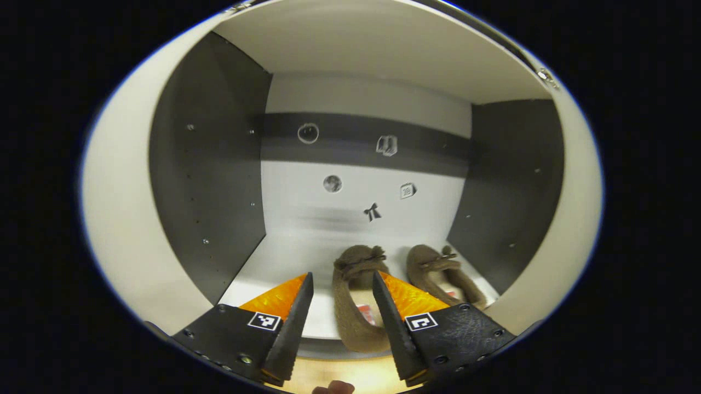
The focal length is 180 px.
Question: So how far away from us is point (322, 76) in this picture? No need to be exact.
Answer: ~26 cm.

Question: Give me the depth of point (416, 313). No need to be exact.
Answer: ~7 cm.

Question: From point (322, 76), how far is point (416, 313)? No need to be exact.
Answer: ~40 cm.

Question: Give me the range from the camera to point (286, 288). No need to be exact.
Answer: ~11 cm.

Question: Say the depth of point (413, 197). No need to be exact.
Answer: ~38 cm.

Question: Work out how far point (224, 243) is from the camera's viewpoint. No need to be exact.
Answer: ~22 cm.

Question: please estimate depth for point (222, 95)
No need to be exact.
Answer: ~15 cm.

